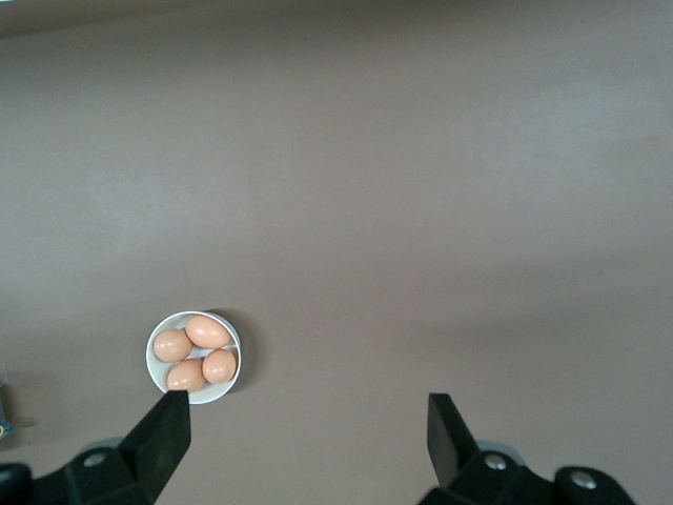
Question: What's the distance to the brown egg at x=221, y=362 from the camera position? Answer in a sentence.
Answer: Along the camera's viewing axis, the brown egg at x=221, y=362 is 505 millimetres out.

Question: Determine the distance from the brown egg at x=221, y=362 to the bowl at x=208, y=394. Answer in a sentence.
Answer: The bowl at x=208, y=394 lies at a distance from the brown egg at x=221, y=362 of about 51 millimetres.

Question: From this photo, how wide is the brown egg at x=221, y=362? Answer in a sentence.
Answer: The width across the brown egg at x=221, y=362 works out to 40 millimetres.

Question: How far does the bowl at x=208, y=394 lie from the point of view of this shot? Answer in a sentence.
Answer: In this image, the depth of the bowl at x=208, y=394 is roughly 519 millimetres.

